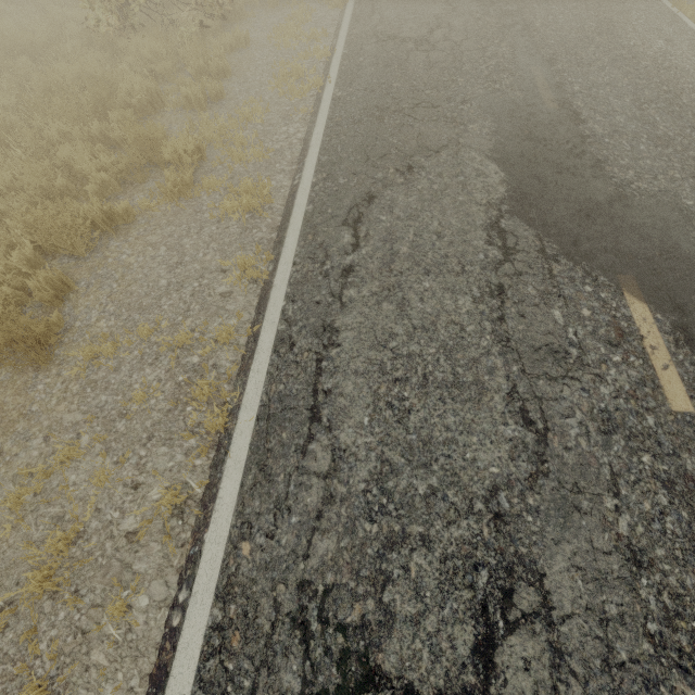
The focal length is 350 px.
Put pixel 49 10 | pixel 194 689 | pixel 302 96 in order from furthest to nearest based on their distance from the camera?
pixel 49 10 → pixel 302 96 → pixel 194 689

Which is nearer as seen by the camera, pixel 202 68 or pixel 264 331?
pixel 264 331

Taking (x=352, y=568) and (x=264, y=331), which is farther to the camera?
(x=264, y=331)

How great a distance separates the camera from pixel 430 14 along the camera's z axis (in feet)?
25.6

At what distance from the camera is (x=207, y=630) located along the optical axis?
2.32 metres

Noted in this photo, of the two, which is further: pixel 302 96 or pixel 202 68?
pixel 202 68

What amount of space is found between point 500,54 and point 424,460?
304 inches

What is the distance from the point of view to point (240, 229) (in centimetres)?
465

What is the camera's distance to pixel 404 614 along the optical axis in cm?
227

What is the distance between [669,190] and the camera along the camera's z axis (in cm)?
430

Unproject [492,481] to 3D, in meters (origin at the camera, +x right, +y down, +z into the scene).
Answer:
(1.10, 1.02, 2.64)

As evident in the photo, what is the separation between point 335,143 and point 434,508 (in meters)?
5.19

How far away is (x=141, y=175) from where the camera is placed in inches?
206

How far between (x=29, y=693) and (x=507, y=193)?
6188 mm

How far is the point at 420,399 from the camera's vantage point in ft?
9.95

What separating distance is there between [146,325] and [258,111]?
4708 mm

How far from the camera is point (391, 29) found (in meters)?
7.51

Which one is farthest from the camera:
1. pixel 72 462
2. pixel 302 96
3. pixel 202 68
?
pixel 202 68

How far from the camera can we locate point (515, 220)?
13.5 feet

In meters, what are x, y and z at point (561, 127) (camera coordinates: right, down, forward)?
(3.16, -3.24, 5.11)

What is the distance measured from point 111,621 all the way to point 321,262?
11.8ft

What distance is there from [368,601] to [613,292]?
11.8ft

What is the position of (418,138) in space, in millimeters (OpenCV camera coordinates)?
(1063, -3125, 5195)
